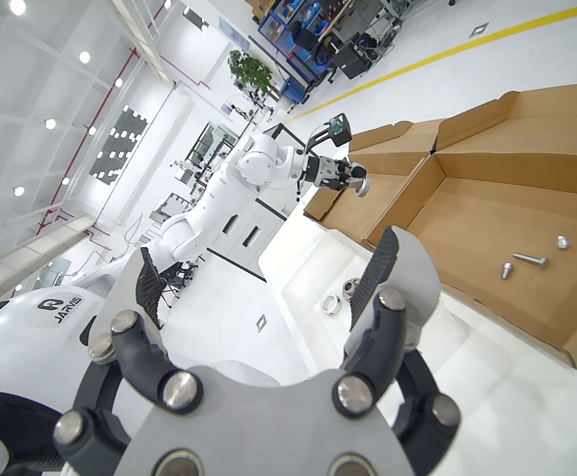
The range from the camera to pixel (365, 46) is 3.3 m.
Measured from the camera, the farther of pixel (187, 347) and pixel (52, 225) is pixel (52, 225).
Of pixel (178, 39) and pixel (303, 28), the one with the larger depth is pixel (178, 39).
